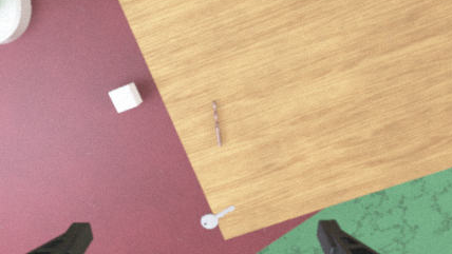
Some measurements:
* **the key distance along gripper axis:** 23.4 cm
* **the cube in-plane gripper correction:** left: 10.0 cm, up: 1.1 cm
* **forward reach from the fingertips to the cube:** 21.9 cm
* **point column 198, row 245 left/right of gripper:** left
